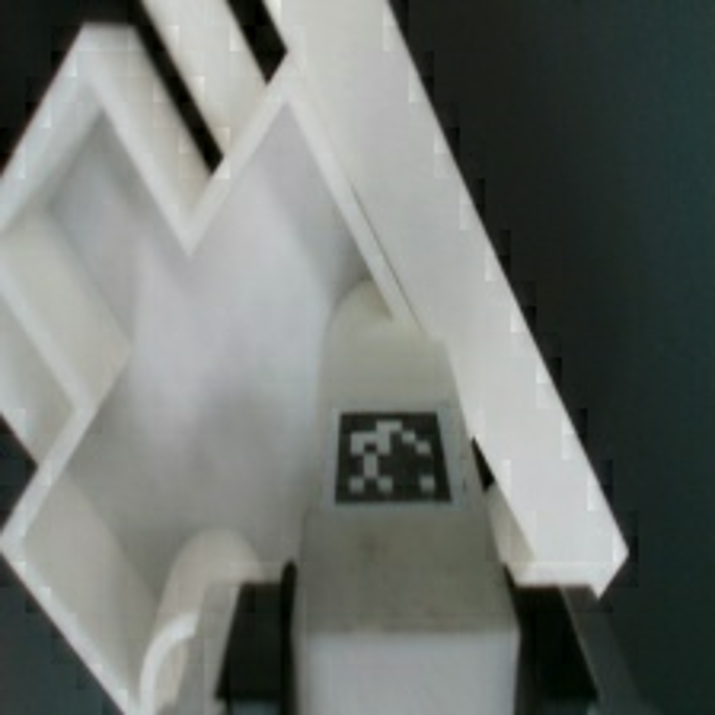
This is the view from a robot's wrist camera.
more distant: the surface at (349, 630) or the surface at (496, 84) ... the surface at (496, 84)
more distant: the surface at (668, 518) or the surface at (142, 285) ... the surface at (668, 518)
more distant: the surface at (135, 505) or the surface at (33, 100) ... the surface at (135, 505)
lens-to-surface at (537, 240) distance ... 15.3 centimeters
